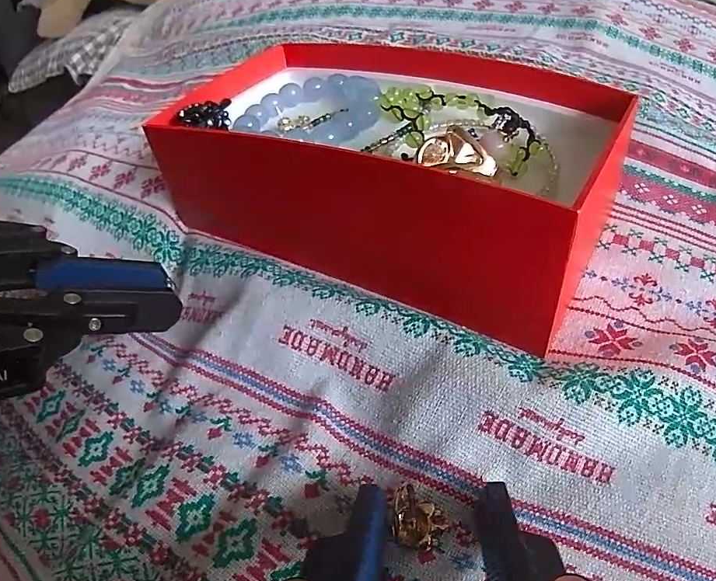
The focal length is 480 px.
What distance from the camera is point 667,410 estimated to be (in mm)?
112

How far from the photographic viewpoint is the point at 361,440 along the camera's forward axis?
0.13m

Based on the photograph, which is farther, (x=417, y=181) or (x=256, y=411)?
(x=256, y=411)

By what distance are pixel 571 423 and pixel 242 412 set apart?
0.330 ft

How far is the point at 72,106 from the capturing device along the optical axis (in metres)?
0.40

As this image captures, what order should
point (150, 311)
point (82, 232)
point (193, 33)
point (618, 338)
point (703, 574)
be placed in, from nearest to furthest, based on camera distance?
point (703, 574), point (618, 338), point (150, 311), point (82, 232), point (193, 33)

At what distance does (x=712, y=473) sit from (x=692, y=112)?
0.24m

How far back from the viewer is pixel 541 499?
0.352 ft

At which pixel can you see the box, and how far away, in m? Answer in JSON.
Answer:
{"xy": [371, 226], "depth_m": 0.148}

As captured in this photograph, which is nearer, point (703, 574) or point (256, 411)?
point (703, 574)

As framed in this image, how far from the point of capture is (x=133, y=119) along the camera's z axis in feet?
0.99

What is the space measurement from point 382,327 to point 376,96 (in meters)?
0.10

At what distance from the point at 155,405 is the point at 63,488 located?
0.149 feet

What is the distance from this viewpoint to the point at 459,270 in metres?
0.14

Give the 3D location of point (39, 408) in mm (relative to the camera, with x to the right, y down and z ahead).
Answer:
(-130, 39, 156)

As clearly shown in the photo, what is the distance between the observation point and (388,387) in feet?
0.46

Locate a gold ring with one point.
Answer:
(415, 523)

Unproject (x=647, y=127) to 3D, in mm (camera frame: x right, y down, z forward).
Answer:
(148, -95, 211)

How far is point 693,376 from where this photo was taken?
0.378ft
